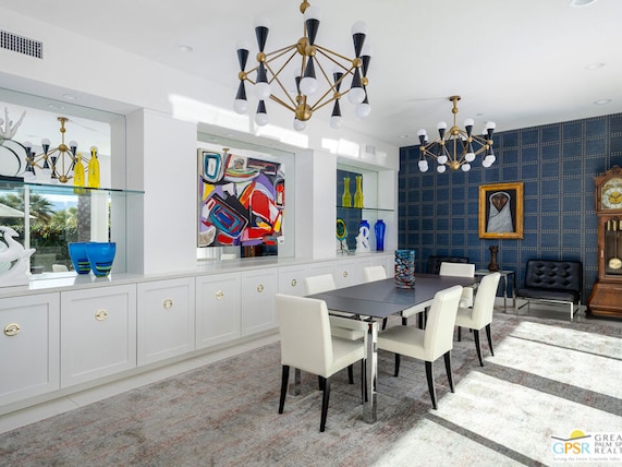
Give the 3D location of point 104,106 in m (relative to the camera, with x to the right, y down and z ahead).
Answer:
(-1.95, -1.20, 3.58)

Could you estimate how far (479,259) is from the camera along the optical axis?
6.93 metres

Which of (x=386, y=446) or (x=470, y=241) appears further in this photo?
(x=470, y=241)

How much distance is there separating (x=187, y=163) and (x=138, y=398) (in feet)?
7.53

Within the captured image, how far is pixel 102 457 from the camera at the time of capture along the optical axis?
2.21m

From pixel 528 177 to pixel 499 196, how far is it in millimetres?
529

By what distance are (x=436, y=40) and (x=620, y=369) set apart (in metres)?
3.44

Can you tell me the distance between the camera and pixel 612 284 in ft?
18.0

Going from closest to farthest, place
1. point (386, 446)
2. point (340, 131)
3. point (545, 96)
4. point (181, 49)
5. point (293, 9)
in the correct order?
point (386, 446), point (293, 9), point (181, 49), point (545, 96), point (340, 131)

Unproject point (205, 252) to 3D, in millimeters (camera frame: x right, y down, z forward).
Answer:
(-1305, 235, 4707)

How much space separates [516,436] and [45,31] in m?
4.48

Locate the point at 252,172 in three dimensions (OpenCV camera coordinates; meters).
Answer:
(-0.81, -0.83, 5.27)

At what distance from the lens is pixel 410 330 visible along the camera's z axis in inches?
129

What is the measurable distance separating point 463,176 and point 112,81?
5862 mm

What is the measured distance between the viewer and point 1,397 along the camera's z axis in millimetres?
2681

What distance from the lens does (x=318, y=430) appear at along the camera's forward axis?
251 cm

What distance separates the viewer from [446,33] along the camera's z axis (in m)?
3.27

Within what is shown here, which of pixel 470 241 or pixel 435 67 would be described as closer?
pixel 435 67

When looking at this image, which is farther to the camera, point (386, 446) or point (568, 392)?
point (568, 392)

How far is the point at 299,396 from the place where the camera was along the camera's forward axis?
3.01 metres

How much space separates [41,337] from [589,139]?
7307mm

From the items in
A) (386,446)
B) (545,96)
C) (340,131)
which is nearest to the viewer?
(386,446)

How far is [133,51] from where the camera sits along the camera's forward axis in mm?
3496
